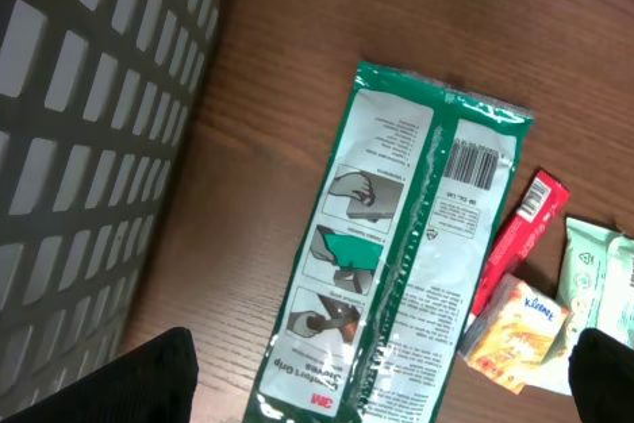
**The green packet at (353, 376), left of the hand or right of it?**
The answer is left.

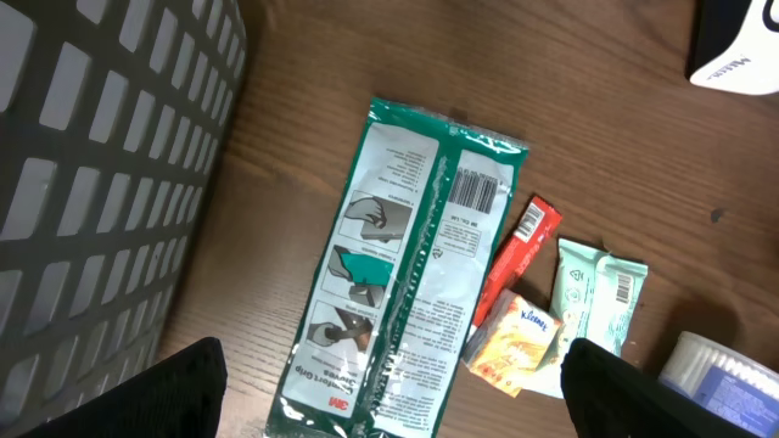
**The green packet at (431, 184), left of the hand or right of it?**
The answer is right.

